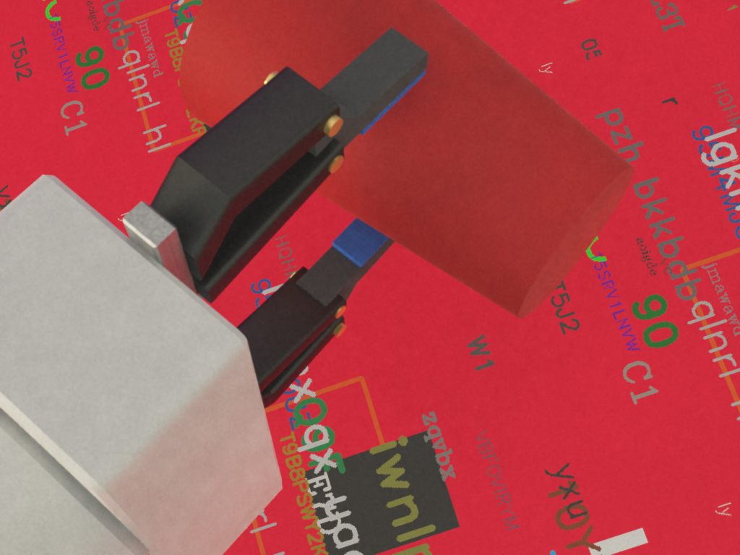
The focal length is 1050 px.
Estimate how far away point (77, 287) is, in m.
0.204
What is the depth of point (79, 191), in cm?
42.7
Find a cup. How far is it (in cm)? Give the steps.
Location: (438, 149)
Edges: (344, 209), (460, 21)
Size in the image = sqrt((460 - 344)**2 + (209 - 21)**2) = 221 px
Actual size ~ 5.8 cm
Distance from the camera = focal length * actual size / size in the image = 1050 * 5.8 / 221 = 27.6 cm
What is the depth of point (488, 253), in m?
0.261
